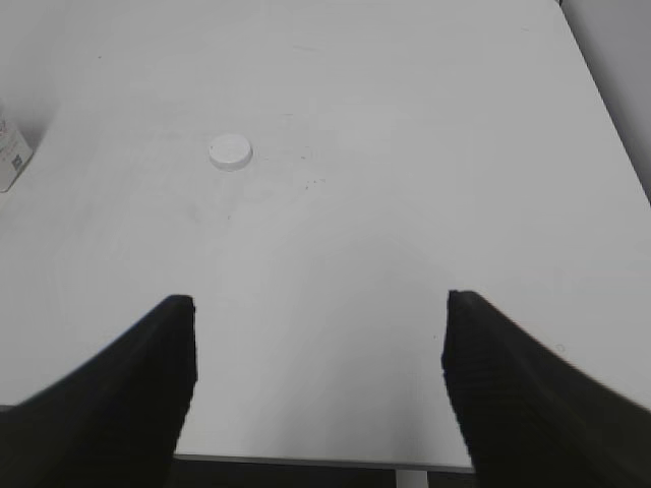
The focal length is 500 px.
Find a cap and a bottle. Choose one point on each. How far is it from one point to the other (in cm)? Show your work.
Cap: pixel (231, 151), depth: about 47.2 cm
Bottle: pixel (11, 153), depth: about 44.0 cm
Difference across the image: about 18.5 cm
Depth difference = 47.2 - 44.0 = 3.2 cm
Distance = sqrt(difference across the image^2 + depth difference^2) = sqrt(18.5^2 + 3.2^2) = 18.8 cm
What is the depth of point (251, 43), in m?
0.581
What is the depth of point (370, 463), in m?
0.318
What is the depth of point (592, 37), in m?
0.625
